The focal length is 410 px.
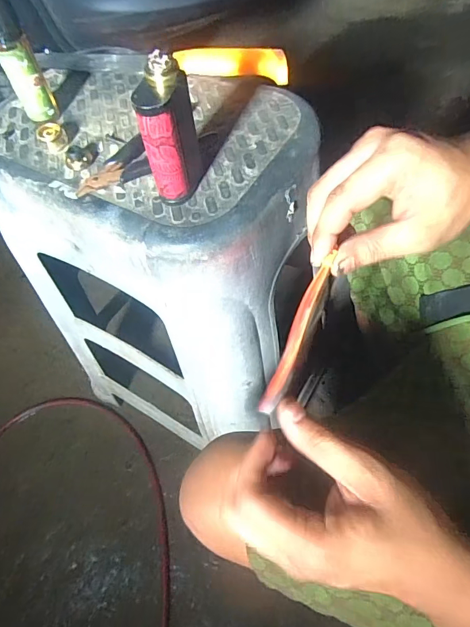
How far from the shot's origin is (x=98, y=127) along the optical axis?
1.337 ft

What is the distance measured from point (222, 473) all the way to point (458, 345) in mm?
236

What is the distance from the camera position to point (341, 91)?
4.679 feet

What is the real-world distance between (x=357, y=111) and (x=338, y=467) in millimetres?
1484

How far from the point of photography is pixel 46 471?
2.608ft

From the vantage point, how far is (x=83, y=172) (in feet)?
1.21

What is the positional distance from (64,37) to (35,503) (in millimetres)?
899

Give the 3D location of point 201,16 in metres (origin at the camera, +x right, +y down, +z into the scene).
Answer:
(-0.072, -0.632, 0.895)

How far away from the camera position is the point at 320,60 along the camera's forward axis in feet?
4.75

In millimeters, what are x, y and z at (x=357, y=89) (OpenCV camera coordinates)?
(418, -762, 1437)

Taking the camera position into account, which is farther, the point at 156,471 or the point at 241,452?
the point at 156,471

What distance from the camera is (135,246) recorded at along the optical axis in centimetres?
34.0

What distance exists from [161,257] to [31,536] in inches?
26.96

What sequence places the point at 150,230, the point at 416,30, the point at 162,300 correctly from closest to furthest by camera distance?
the point at 150,230 < the point at 162,300 < the point at 416,30

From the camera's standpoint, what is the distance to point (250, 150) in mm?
374

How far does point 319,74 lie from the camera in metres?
1.44

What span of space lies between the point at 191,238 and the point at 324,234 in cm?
11.0

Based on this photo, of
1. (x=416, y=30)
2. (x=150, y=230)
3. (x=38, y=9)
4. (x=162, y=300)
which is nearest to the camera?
(x=150, y=230)

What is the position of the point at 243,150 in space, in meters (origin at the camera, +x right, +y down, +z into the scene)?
(0.007, -0.145, 0.373)

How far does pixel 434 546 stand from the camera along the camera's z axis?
20.7 cm

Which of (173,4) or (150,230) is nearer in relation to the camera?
(150,230)

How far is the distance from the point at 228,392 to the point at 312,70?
4.354 feet

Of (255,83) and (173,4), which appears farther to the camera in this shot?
(173,4)
